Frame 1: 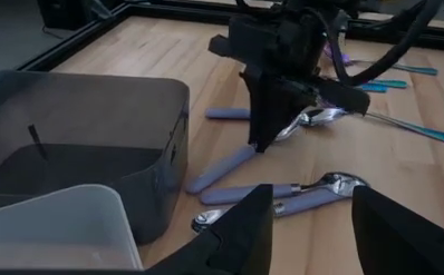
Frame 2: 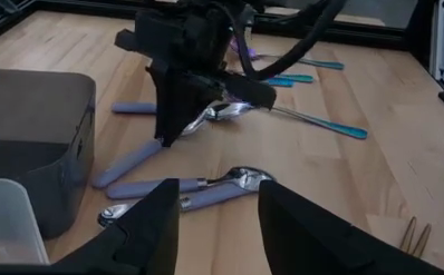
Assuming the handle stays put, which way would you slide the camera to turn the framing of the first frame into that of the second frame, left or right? right
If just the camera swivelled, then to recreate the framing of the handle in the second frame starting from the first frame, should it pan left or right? right
